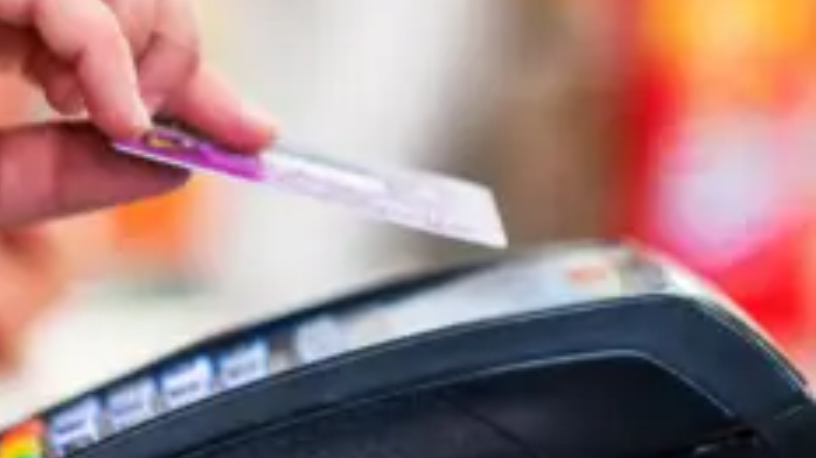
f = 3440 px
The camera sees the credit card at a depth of 68.5 centimetres.
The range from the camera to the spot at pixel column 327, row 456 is 64.5 centimetres.
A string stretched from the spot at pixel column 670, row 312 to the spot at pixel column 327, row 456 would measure 6.9 centimetres.
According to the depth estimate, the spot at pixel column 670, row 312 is 63.0 centimetres from the camera.
